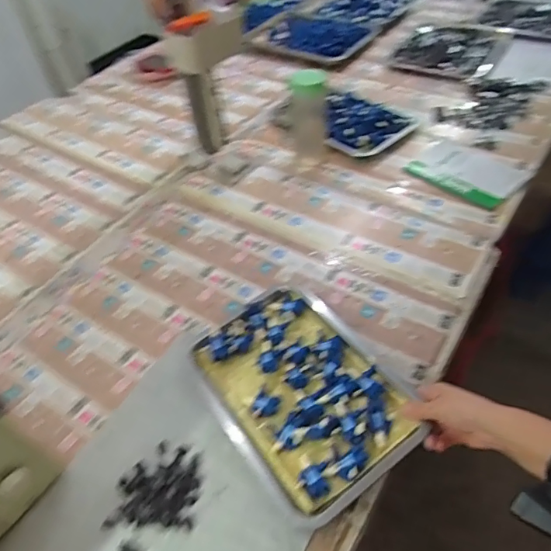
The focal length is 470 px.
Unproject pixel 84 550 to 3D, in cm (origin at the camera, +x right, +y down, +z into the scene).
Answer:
(-21.5, 31.0, 52.6)

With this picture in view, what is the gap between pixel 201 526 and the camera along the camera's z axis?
52.9 centimetres

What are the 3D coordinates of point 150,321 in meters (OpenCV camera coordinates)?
(-0.195, 0.072, 0.728)

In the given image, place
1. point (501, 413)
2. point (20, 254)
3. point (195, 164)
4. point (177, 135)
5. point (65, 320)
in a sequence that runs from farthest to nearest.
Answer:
1. point (177, 135)
2. point (195, 164)
3. point (20, 254)
4. point (65, 320)
5. point (501, 413)

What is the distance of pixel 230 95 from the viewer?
1.172 metres

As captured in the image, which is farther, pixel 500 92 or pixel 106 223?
pixel 500 92

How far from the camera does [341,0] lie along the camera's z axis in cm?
140.9

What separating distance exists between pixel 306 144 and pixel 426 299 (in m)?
0.462

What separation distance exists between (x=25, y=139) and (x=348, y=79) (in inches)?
32.02

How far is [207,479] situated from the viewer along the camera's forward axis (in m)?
0.566

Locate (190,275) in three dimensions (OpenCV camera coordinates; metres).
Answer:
(-0.142, 0.001, 0.782)

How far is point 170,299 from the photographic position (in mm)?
767

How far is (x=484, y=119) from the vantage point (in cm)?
102.1

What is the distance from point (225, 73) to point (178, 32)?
45.1cm

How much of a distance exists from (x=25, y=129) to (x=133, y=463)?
2.985 ft

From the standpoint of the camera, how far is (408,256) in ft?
2.492

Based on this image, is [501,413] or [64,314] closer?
[501,413]

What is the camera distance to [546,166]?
107.5 cm

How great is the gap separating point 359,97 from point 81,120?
0.670m

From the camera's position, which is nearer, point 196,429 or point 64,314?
point 196,429

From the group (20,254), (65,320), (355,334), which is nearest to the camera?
(355,334)

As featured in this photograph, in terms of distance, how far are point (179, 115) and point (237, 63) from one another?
0.997 feet

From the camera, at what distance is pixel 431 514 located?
1.086 metres
